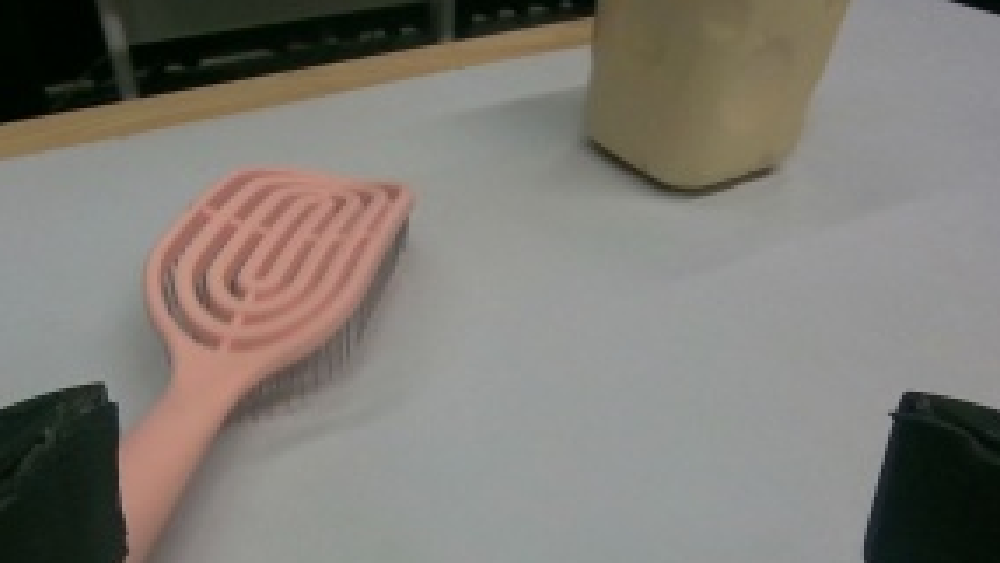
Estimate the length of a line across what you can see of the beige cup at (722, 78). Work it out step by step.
True size: about 9.5 cm
Edges: (592, 78), (816, 78)
Size in the image = 816 - 592 = 224 px
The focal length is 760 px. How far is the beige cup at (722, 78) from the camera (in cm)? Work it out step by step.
Depth = focal length * true size / size in the image = 760 * 9.5 / 224 = 32.2 cm
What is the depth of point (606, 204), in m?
0.338
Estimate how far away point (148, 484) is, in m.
0.183
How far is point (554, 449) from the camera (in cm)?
22.9
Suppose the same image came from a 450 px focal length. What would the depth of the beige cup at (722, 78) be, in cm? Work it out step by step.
Depth = focal length * true size / size in the image = 450 * 9.5 / 224 = 19.1 cm
